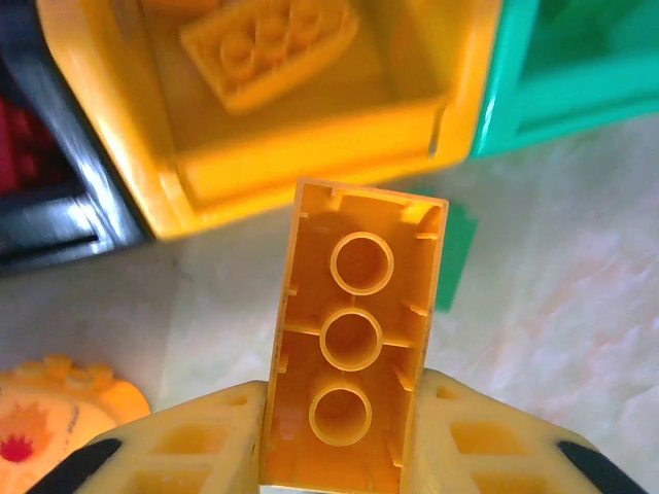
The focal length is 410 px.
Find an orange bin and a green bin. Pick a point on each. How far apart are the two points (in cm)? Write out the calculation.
Orange bin: pixel (309, 165), depth ~ 13.9 cm
Green bin: pixel (577, 72), depth ~ 14.8 cm
Difference across the image ~ 10.5 cm
Depth difference = 14.8 - 13.9 = 0.9 cm
Straight-line distance = sqrt(difference across the image**2 + depth difference**2) = sqrt(10.5**2 + 0.9**2) = 10.5 cm
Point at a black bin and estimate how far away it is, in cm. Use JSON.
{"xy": [51, 206], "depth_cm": 12.2}
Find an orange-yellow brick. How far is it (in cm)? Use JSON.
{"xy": [355, 329], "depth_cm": 8.5}
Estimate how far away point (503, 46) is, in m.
0.126
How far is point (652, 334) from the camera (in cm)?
19.4
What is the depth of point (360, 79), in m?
0.183
